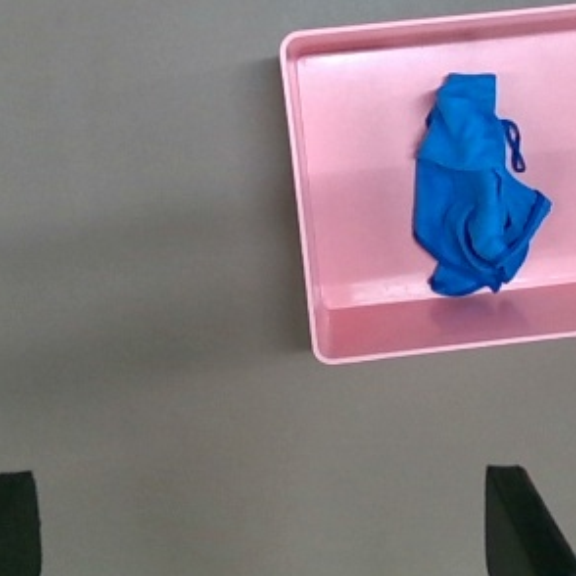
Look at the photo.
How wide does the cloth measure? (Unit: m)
About 0.092 m.
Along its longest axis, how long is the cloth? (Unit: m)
About 0.173 m.
